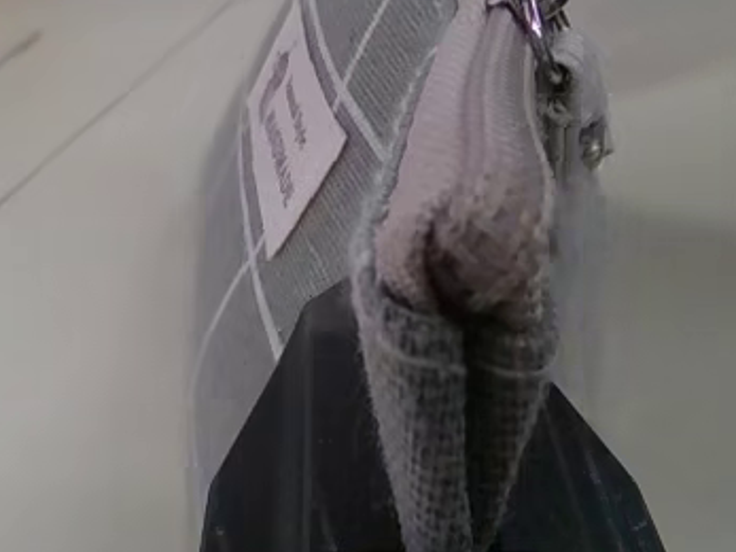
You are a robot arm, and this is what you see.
**How far do you reckon the white label at (293, 122) is from the point at (488, 349) in meters?**
0.088

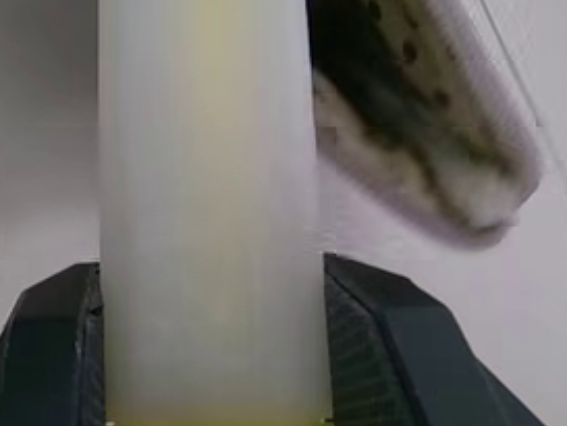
**How far do you reckon the point at (260, 223) is from the point at (179, 146) in meters?**
0.012

